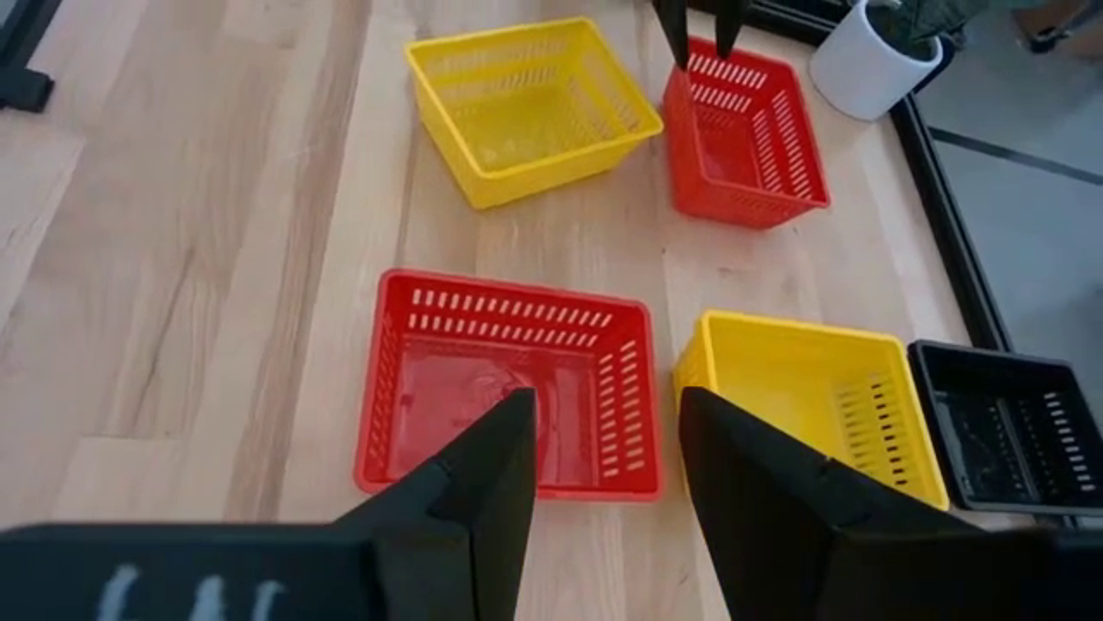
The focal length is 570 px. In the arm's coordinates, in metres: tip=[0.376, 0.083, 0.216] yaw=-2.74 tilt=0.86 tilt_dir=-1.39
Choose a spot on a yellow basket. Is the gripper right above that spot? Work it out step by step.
Yellow basket: pixel (538, 112)
Going straight down, the gripper lands at: (474, 532)
Offset right in the picture ≈ 0.029 m
Offset up in the picture ≈ 0.308 m
Picture right, in the arm's axes = (cos(yaw), sin(yaw)) = (cos(-2.74), sin(-2.74)) = (-0.920, -0.391)
Picture up, in the arm's axes = (-sin(yaw), cos(yaw)) = (0.391, -0.920)
Move = offset right × picture right + offset up × picture up = 0.029 × (-0.920, -0.391) + 0.308 × (0.391, -0.920) = (0.094, -0.295) m
New position = tip + move = (0.376, 0.083) + (0.094, -0.295) = (0.470, -0.212) m
Distance to move = √(0.094² + (-0.295)²) = 0.310 m
Lined up (within 0.02 m)? 0.310 ≥ 0.02, so no
